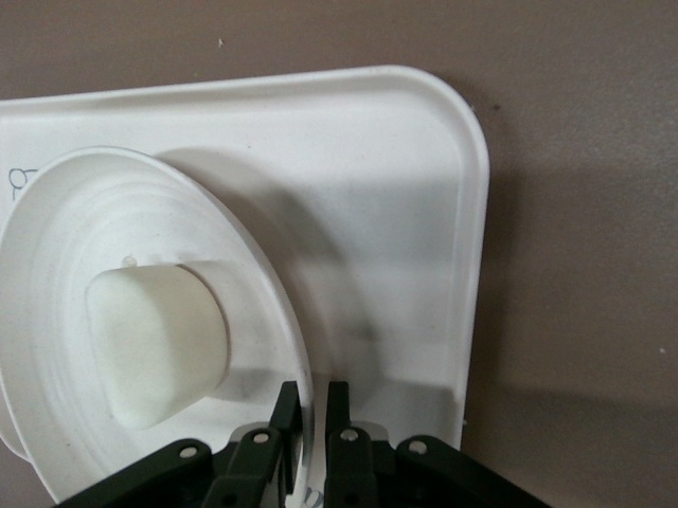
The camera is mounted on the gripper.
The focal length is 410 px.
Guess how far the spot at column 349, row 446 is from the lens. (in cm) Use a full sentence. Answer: Relative to the camera, the spot at column 349, row 446 sits at a depth of 11.3 cm.
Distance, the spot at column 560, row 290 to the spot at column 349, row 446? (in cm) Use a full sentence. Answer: distance from the spot at column 560, row 290 to the spot at column 349, row 446 is roughly 8.0 cm
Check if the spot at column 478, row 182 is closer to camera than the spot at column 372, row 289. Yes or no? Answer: Yes
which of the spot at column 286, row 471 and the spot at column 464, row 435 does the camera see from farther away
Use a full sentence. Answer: Measured from the camera, the farther of the spot at column 286, row 471 and the spot at column 464, row 435 is the spot at column 464, row 435.
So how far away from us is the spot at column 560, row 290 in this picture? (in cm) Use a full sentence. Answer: The z-distance from the camera to the spot at column 560, row 290 is 12.7 cm.
